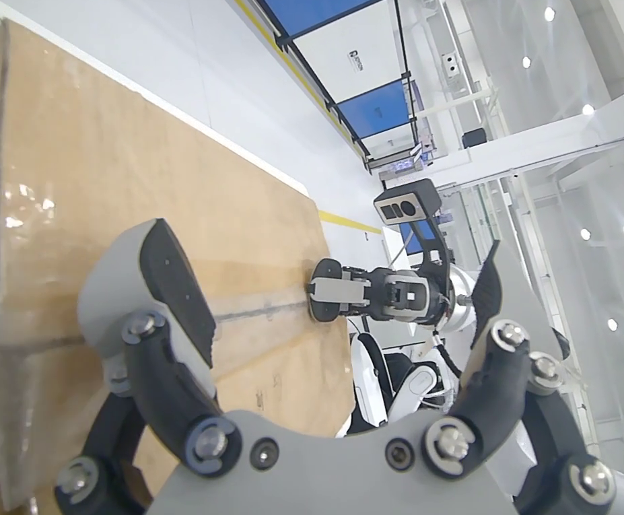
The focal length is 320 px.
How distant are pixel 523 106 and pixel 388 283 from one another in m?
9.123

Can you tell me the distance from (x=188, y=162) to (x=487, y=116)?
8.989 m

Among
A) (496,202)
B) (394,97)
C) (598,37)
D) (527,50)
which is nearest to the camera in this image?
(394,97)

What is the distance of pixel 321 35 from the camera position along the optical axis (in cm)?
276.0

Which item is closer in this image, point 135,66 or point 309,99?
point 135,66

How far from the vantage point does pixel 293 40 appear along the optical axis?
277.2 centimetres

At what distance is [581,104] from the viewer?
6154mm

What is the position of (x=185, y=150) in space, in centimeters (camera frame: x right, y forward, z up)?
(-7.7, 19.3, 6.5)

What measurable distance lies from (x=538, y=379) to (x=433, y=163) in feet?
24.737

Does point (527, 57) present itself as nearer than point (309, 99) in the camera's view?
No

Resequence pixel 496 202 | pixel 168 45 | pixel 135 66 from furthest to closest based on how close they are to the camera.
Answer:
pixel 496 202 → pixel 168 45 → pixel 135 66

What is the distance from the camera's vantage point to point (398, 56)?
321.9cm

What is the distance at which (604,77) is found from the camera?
5.624 meters

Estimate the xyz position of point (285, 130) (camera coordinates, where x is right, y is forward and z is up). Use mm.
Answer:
(-217, 2536, 1025)

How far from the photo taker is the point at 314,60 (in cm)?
308.1

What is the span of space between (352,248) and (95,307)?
11.780 feet

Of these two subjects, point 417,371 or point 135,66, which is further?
point 417,371

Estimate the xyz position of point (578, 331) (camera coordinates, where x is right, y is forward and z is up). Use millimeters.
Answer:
(6393, 7286, -1820)

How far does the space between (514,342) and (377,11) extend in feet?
10.990

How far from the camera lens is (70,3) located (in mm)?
952

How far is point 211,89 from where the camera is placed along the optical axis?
166.3 centimetres

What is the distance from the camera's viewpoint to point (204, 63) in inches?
64.48

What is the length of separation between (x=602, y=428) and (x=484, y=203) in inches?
243.00
